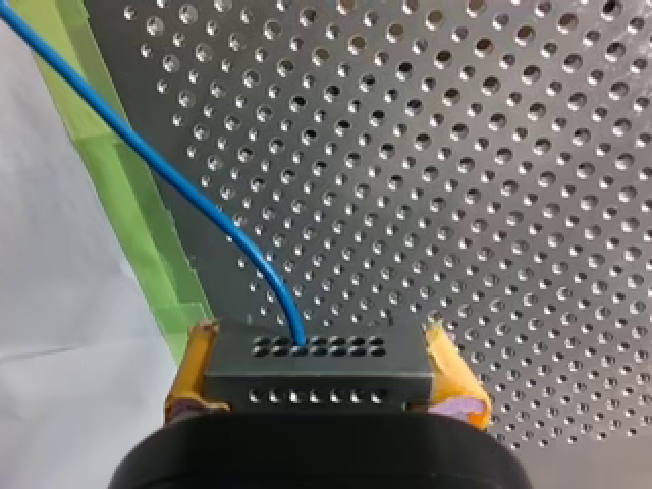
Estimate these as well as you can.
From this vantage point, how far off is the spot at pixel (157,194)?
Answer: 381 mm
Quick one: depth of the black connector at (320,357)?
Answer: 113 mm
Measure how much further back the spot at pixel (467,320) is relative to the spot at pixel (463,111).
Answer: 71 mm
